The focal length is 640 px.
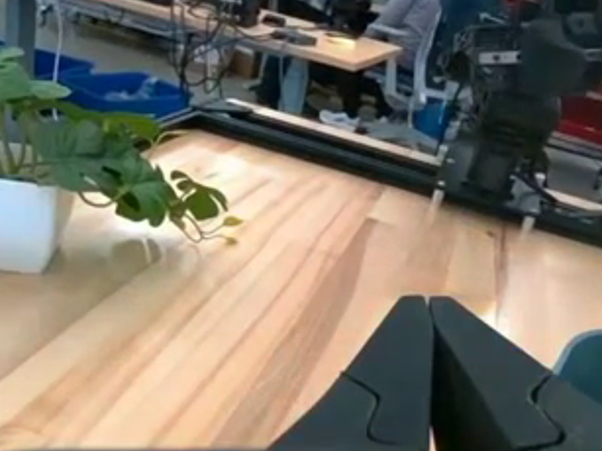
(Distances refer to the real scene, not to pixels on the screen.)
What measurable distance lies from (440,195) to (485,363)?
67.8cm

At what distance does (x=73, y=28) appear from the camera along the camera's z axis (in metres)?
4.41

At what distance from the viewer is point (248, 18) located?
2.19 m

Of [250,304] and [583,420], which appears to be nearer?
[583,420]

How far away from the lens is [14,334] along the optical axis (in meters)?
0.38

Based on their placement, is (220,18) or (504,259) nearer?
(504,259)

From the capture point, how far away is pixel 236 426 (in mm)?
343

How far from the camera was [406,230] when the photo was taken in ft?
2.10

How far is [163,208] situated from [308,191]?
29.3cm

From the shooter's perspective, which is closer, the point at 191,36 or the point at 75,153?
the point at 75,153

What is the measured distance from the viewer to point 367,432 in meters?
0.06

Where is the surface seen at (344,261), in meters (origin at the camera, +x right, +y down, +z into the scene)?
(0.039, 0.031, 0.548)

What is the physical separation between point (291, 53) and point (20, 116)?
1.75 meters

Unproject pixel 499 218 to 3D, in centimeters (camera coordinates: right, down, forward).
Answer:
(23.3, -0.8, 72.6)

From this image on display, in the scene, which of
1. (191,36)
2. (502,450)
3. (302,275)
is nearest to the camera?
(502,450)

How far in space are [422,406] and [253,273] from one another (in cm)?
43.8

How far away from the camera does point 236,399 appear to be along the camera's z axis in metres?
0.36

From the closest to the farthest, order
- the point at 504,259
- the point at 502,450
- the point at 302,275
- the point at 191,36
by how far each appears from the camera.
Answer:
the point at 502,450 → the point at 302,275 → the point at 504,259 → the point at 191,36

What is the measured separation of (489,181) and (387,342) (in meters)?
0.67

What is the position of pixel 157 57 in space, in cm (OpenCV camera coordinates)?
(-94.3, -112.5, 437.0)

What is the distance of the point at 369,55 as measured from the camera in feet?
7.17

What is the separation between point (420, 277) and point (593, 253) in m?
0.26

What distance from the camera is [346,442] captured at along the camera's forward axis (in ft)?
0.20
